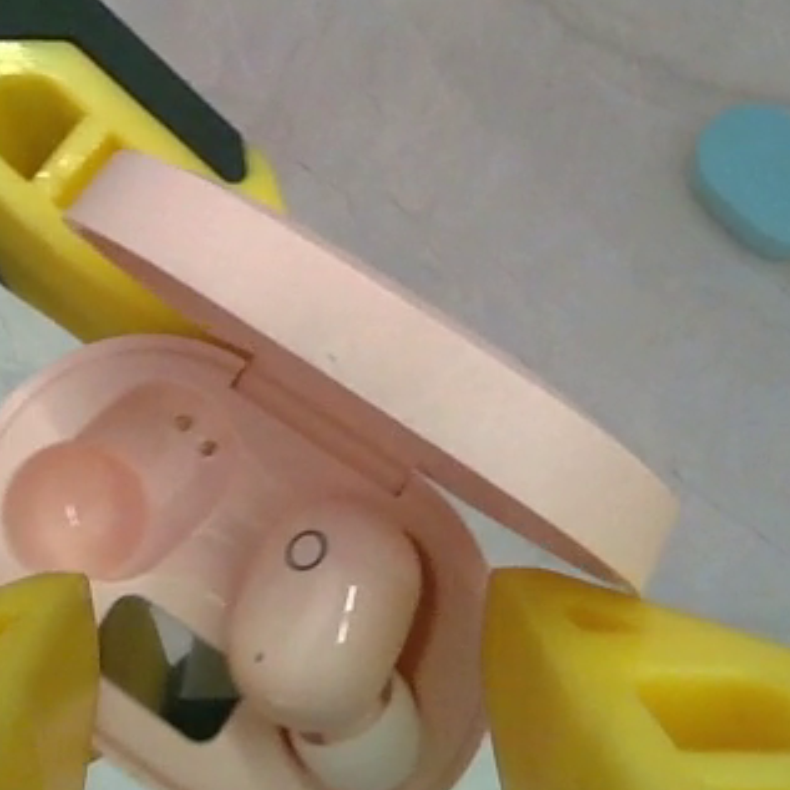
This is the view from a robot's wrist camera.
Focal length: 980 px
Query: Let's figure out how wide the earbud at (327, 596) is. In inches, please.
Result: 0.6 inches.
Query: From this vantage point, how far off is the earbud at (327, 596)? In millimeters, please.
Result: 86 millimeters.
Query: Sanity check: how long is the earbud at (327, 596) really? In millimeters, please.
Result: 26 millimeters.
